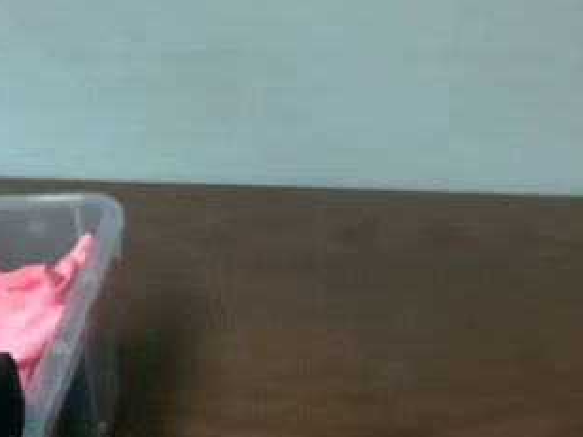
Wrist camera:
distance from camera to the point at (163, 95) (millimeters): 641
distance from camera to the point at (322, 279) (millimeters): 529
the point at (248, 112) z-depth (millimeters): 640
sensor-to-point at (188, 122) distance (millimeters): 653
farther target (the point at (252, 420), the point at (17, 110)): point at (17, 110)
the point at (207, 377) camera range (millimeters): 435
